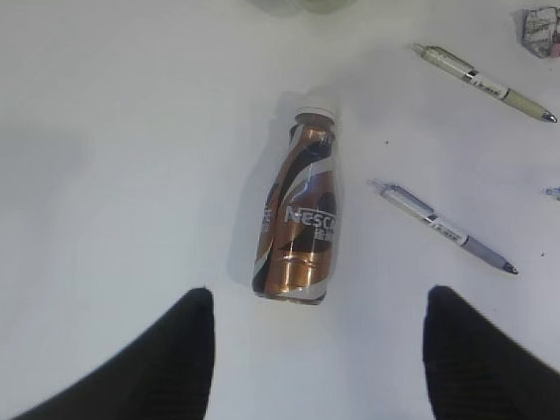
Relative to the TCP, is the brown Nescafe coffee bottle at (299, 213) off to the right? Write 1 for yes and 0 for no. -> 0
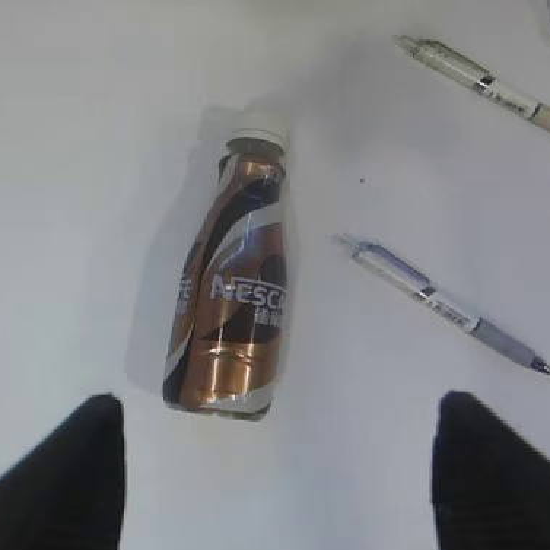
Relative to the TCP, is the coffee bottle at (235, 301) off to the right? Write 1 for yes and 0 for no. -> 0
